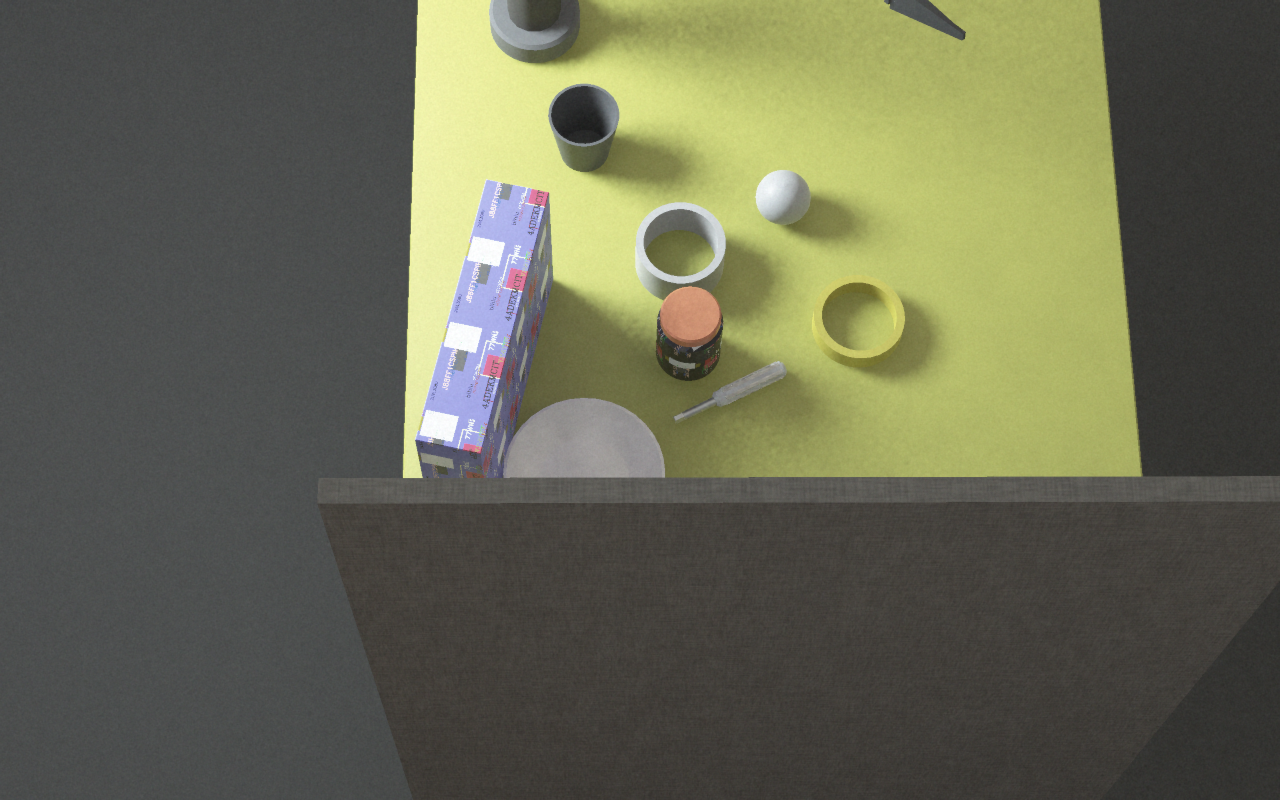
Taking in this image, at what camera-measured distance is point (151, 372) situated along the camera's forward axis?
3.490 meters

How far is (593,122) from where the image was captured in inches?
101.10

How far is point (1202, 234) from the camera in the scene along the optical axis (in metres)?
3.594

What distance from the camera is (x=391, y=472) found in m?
3.437

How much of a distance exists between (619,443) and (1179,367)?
1.335 metres

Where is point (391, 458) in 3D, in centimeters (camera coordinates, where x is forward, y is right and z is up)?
(344.5, -35.0, -8.2)

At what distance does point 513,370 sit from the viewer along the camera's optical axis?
2.349 m

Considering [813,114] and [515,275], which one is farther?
[813,114]

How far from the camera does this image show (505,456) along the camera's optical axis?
2.426m

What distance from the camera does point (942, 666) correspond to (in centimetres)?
221.1

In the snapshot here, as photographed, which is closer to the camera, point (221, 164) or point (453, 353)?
point (453, 353)

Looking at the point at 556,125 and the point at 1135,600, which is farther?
the point at 556,125

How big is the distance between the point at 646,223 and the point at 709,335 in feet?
0.544

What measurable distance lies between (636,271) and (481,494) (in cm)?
75.6

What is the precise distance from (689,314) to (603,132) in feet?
0.900

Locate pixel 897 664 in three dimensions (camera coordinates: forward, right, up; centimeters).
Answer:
(220.4, 23.2, -23.8)

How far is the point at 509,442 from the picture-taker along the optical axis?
243.5 centimetres
